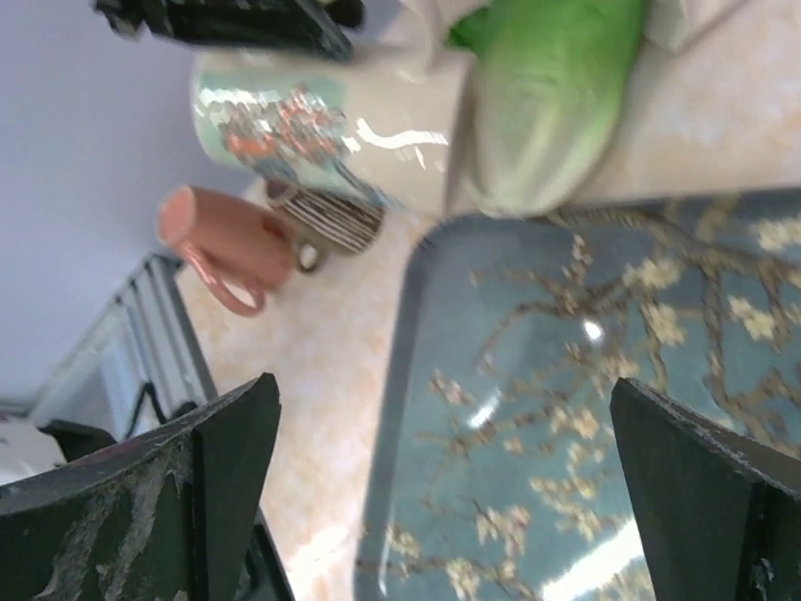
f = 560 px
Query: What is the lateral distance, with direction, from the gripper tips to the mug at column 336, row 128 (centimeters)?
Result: left 5.6 cm
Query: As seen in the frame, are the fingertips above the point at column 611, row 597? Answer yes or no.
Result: yes
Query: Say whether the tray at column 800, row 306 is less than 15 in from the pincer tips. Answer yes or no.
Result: yes
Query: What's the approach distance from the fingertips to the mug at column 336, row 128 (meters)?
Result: 0.166 m
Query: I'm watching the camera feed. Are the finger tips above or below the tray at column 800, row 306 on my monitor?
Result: below
